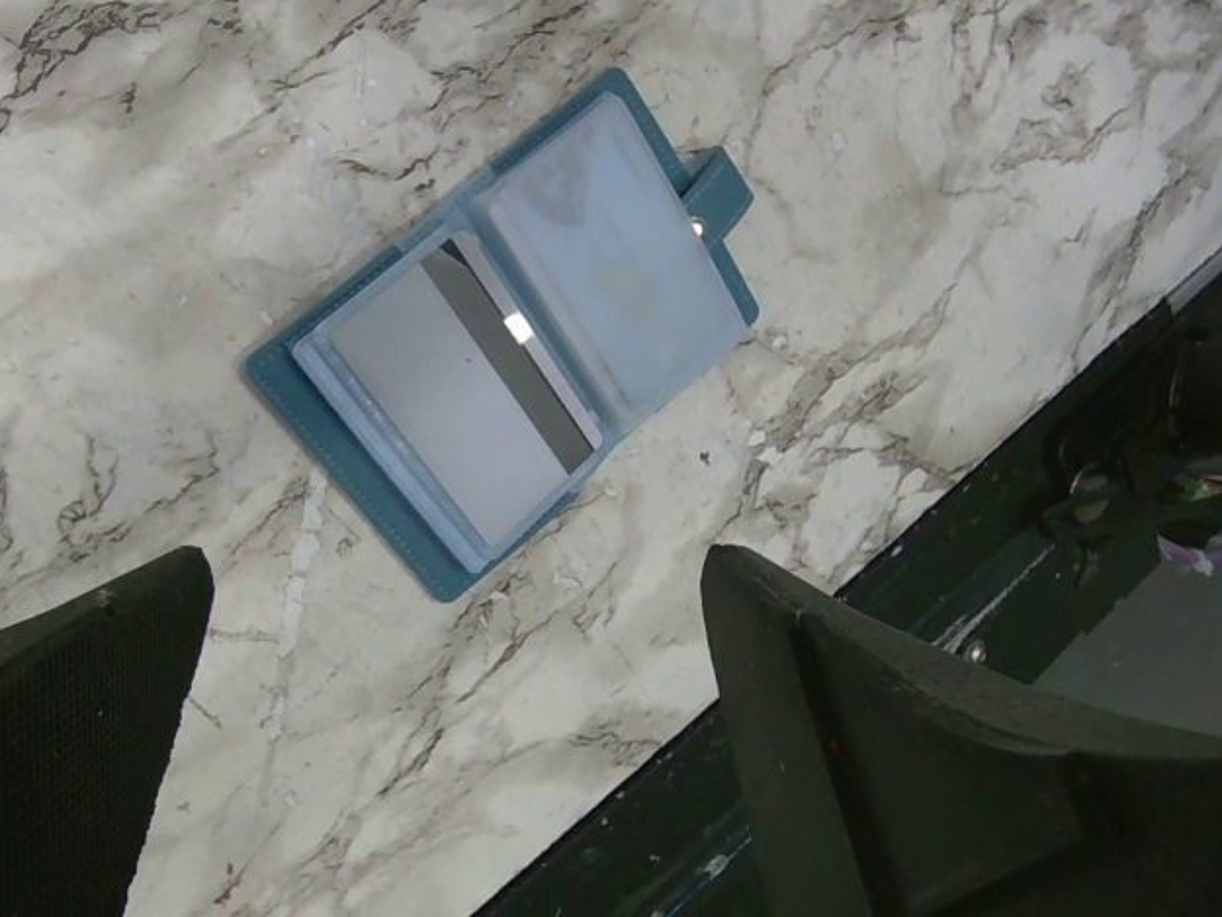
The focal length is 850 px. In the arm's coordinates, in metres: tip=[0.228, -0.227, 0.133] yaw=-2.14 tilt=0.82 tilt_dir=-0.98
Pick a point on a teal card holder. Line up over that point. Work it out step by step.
Teal card holder: pixel (571, 237)
Where the gripper would land: (309, 468)
Gap right in the image ≈ 0.080 m
Gap up in the image ≈ 0.071 m
Image right, in the arm's axes = (cos(yaw), sin(yaw)) = (cos(-2.14), sin(-2.14)) = (-0.539, -0.842)
Image up, in the arm's axes = (-sin(yaw), cos(yaw)) = (0.842, -0.539)
Move = gap right × image right + gap up × image up = 0.080 × (-0.539, -0.842) + 0.071 × (0.842, -0.539) = (0.017, -0.106) m
Target = tip + move = (0.228, -0.227) + (0.017, -0.106) = (0.245, -0.333) m
Distance to move = √(0.017² + (-0.106)²) = 0.107 m
Lined up already (within 0.02 m)? 0.107 ≥ 0.02, so no
